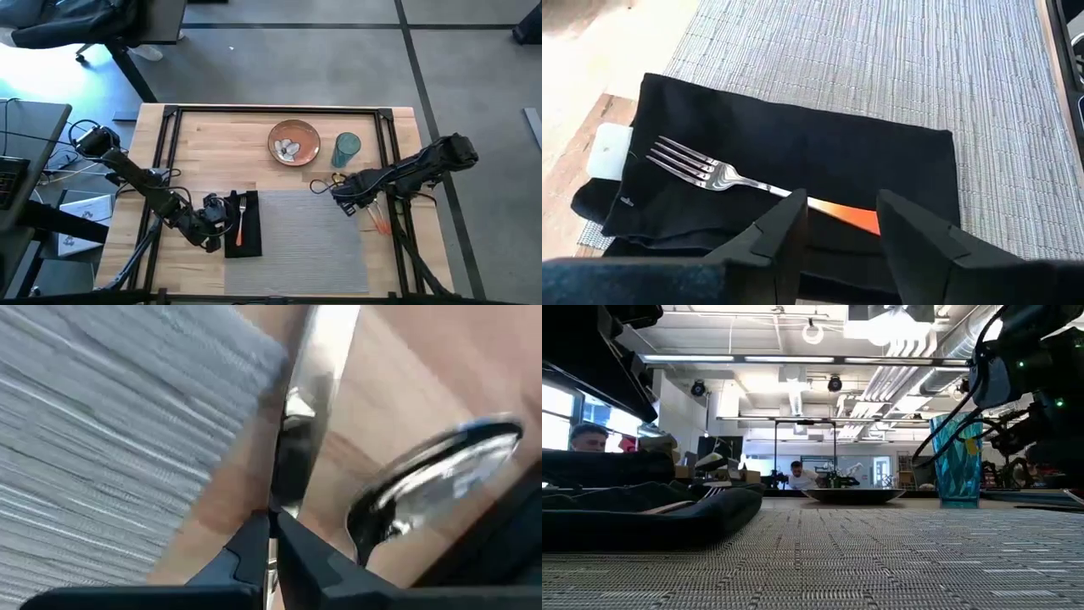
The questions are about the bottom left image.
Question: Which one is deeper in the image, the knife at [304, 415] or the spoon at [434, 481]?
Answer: The spoon, by depth.

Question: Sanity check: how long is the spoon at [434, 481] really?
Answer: Maybe 83 millimeters.

